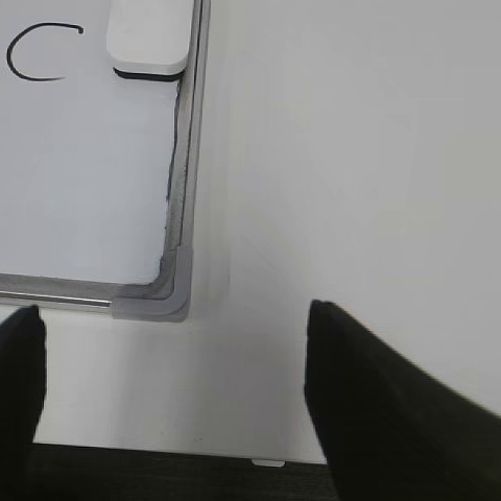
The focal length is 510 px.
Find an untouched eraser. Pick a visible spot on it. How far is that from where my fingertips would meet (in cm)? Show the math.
Where the fingertips would meet: at (174, 338), depth ≈ 12.1 cm
Untouched eraser: at (148, 42), depth ≈ 38.1 cm
Forward = object depth − fingertip depth = 38.1 − 12.1 = 26.0 cm
Right of the fingertips ≈ -2.2 cm
Down from the fingertips ≈ -16.6 cm
Straight-line distance = √(forward² + right² + down²) = √(26.0² + (-2.2)² + (-16.6)²) = 30.9 cm
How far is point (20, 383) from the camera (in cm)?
10.1
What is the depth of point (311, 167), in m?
0.368
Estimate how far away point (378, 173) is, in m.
0.366
